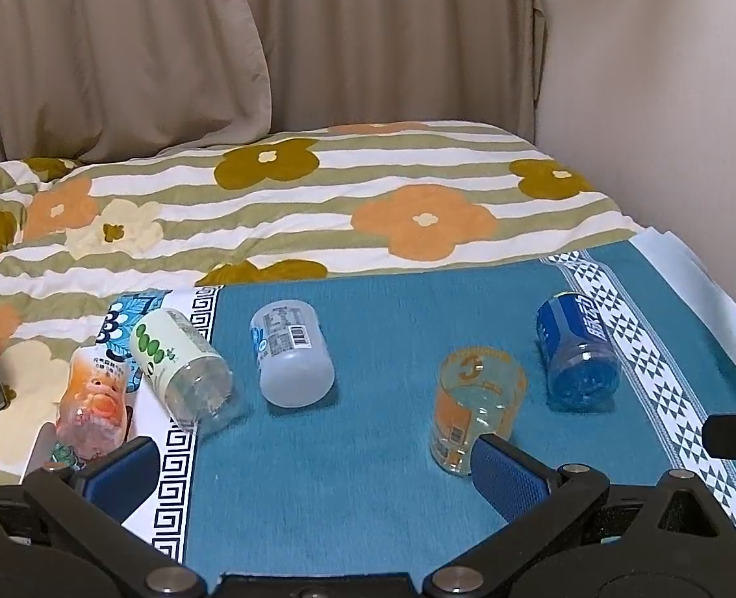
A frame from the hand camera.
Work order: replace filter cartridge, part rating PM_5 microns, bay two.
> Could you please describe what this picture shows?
Several plastic cups or bottles lie on a patterned cloth over a floral striped bedspread, with curtains behind and black gripper parts in the foreground.
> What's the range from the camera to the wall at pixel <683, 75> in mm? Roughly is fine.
~788 mm
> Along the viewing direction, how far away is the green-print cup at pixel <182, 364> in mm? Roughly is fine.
~340 mm
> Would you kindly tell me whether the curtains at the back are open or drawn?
Drawn
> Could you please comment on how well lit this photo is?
The scene is evenly and adequately lit, so the main objects are easy to see.
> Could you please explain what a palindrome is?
A palindrome is a word or phrase that reads the same forwards and backwards.
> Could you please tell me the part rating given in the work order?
PM_5 microns
